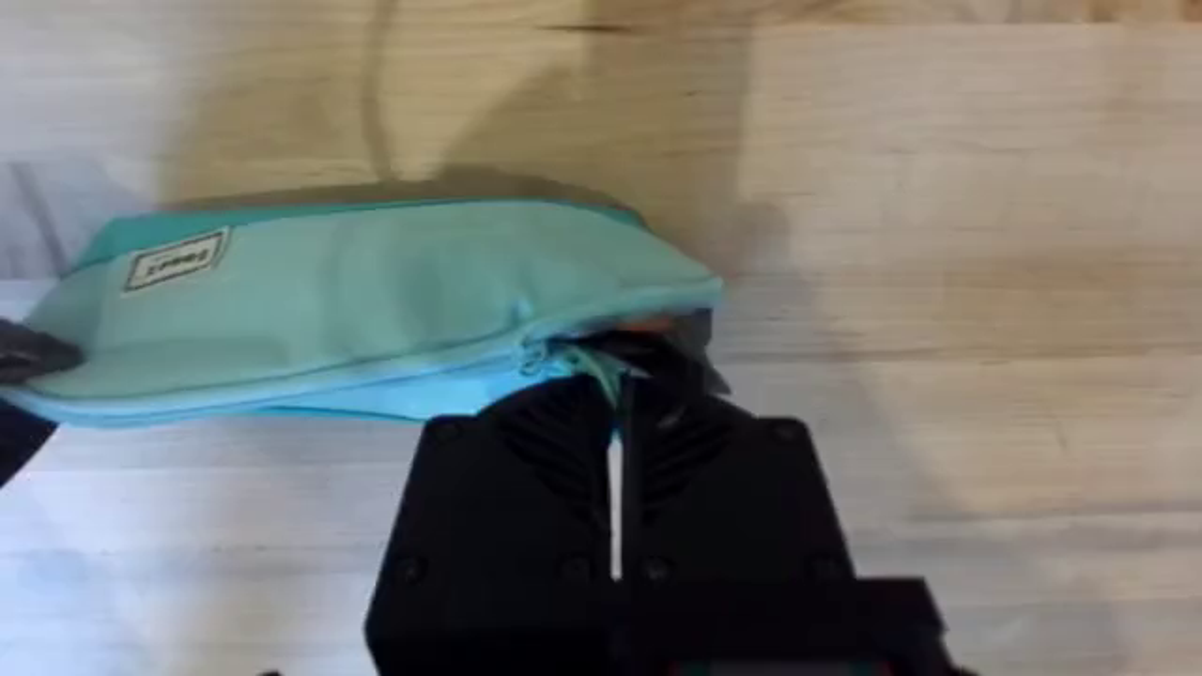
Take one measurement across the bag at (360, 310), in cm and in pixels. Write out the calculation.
Real size ≈ 8.1 cm
Edges: (357, 205), (364, 415)
Apparent size = √((364 - 357)² + (415 - 205)²) = 210 px
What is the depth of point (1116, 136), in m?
0.267
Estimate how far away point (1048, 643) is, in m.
0.381
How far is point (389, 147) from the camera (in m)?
0.256
